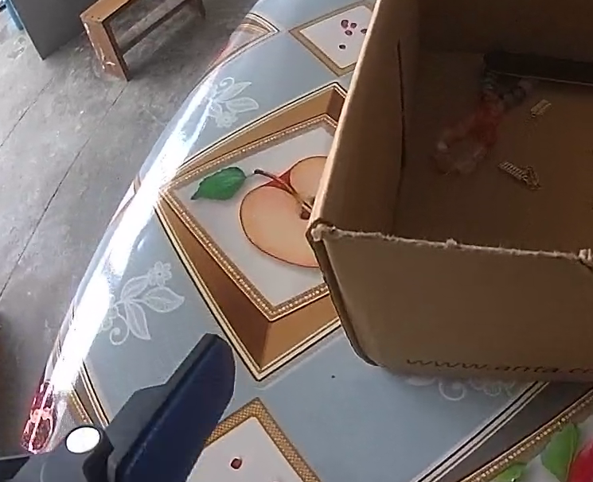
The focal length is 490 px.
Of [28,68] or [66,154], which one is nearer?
[66,154]

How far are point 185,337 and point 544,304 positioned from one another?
166 mm

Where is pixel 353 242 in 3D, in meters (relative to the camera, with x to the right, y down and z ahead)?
(0.013, 0.000, 0.108)

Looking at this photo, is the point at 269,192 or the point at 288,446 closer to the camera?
the point at 288,446

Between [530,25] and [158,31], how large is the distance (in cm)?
122.2

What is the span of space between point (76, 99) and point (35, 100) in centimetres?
18.3

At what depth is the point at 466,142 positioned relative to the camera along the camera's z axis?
9.61 inches

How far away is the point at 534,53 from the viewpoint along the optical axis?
0.875 ft

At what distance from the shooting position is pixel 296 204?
0.833 ft

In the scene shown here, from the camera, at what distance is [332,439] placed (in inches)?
7.52

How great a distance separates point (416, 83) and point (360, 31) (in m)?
0.08

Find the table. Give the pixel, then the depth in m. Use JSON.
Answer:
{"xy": [237, 112], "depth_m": 0.296}

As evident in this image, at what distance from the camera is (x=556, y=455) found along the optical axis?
16.4cm

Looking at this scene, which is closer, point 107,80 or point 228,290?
point 228,290

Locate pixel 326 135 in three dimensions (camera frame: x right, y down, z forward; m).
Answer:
(0.016, -0.060, 0.275)

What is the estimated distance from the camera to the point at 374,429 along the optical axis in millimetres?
189

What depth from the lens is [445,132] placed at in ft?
0.82

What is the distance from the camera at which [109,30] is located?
3.398ft
